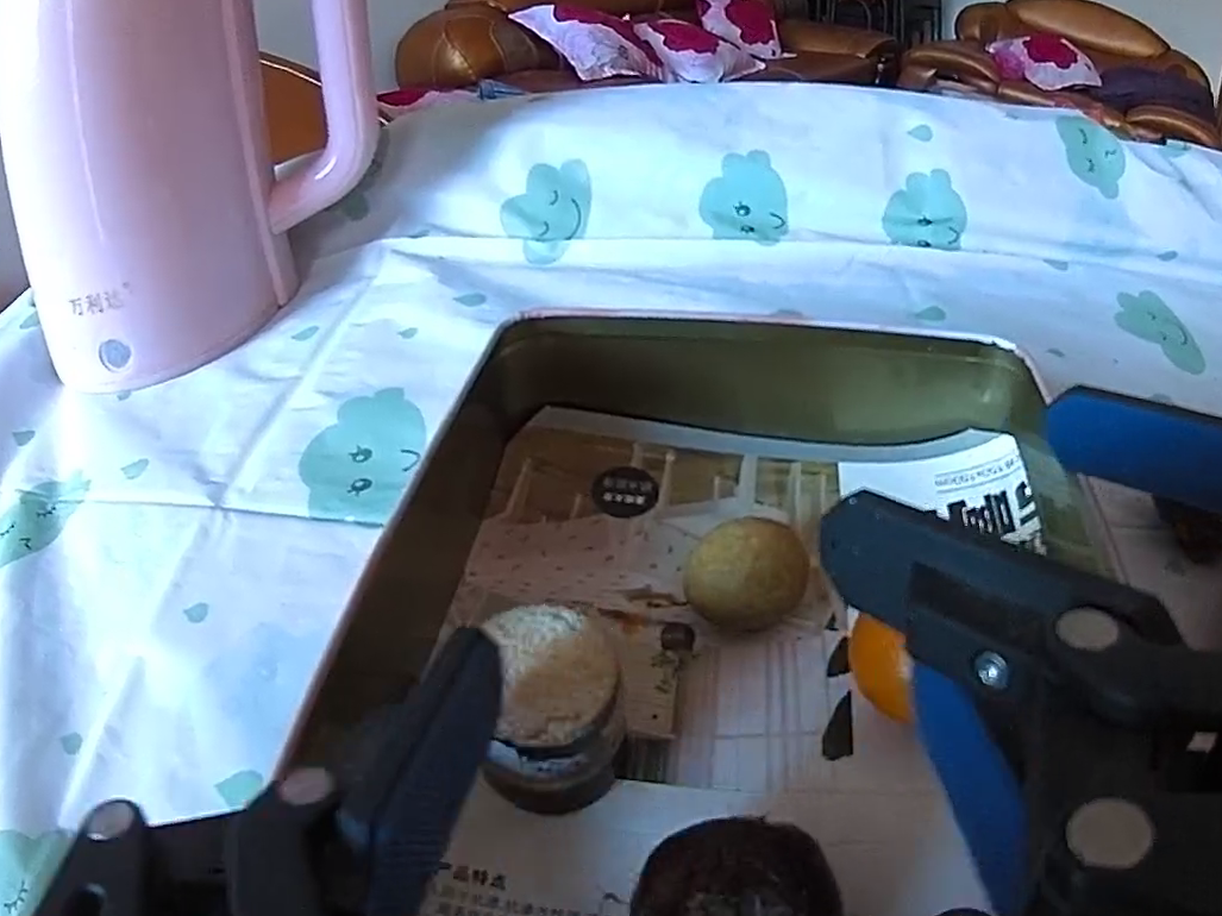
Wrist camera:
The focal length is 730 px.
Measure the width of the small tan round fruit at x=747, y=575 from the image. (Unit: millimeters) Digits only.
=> 28
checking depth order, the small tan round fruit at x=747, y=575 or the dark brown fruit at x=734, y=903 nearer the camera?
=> dark brown fruit
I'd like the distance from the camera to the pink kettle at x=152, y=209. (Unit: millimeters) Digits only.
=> 224
